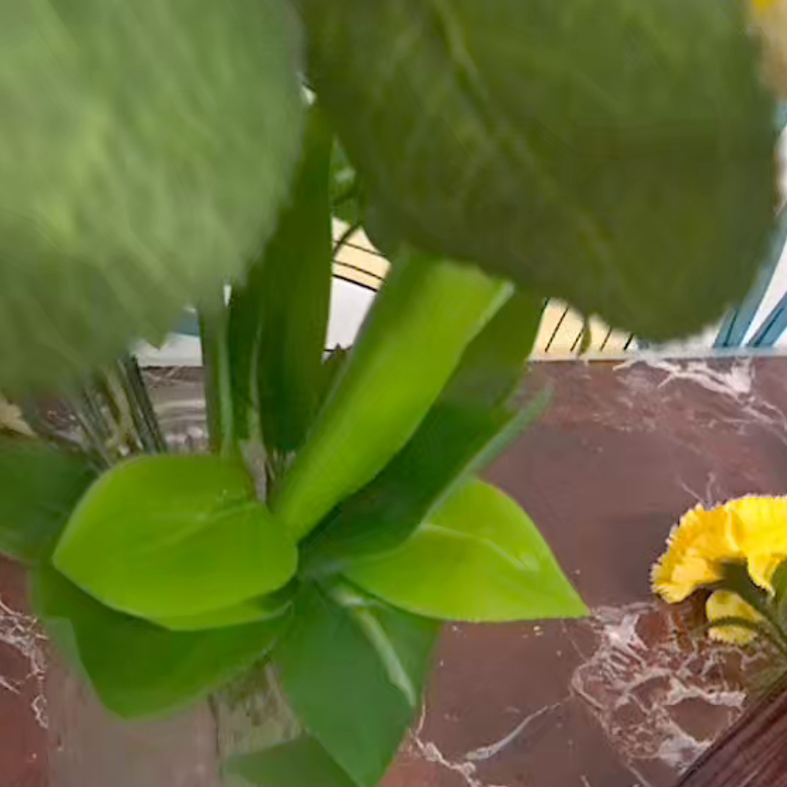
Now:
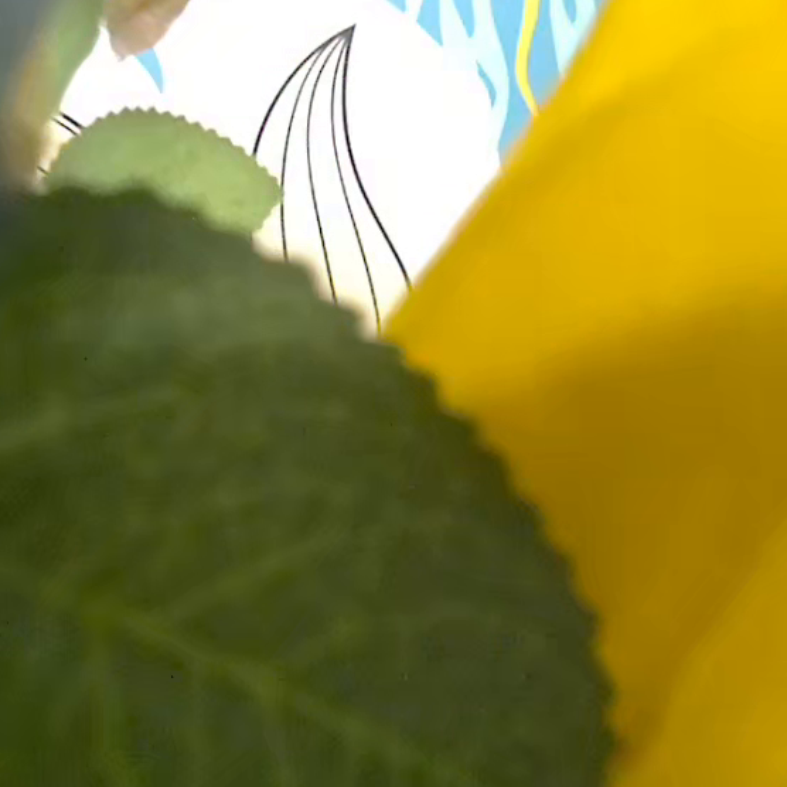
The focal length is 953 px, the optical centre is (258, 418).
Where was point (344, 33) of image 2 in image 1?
out of view
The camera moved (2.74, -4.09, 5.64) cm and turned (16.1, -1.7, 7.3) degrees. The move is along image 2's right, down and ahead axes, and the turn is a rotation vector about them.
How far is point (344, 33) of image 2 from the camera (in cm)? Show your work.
In image 1: out of view, so can't triangulate
Depth by eye: about 44.3 cm
